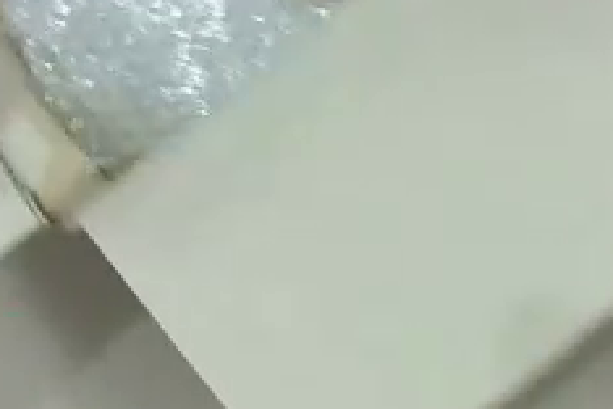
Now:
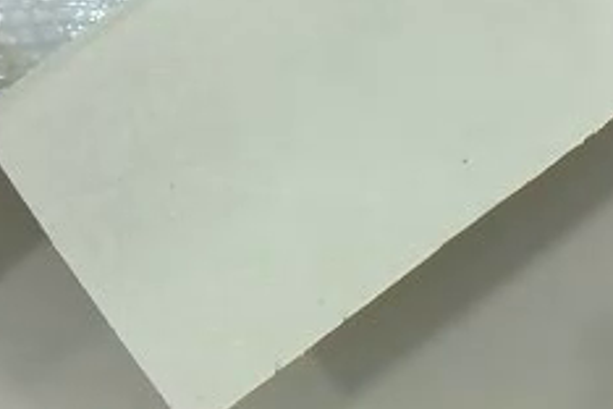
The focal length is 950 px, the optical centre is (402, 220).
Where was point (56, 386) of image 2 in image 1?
out of view
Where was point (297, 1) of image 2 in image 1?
[426, 83]
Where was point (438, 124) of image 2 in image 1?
[582, 214]
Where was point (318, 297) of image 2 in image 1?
[463, 399]
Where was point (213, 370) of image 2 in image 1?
out of view
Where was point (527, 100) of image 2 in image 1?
out of view
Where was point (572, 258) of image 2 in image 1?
out of view
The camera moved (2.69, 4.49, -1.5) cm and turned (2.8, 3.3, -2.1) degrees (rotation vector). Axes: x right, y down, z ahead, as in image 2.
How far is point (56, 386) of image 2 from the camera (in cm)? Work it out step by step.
Same point in image 1: out of view, so can't triangulate
Estimated depth ≈ 38.6 cm
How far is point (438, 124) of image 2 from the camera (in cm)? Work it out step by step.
Same point in image 1: (582, 214)
Lens distortion: small
With the camera's turn undone = (582, 214) rotated by (-2.8, -3.3, 2.1) degrees = (525, 266)
Disparity in y = 266 − 124 = 142 px
Pixels from centre = 266 − 220 = 46 px
Depth = (focal length × move down − pixels from centre × move ahead) ÷ disparity = (950 × 4.49 − 46 × (-1.5)) ÷ 142 = (4265.5 − (-69)) ÷ 142 = 4334.5 ÷ 142 = 30.5 cm
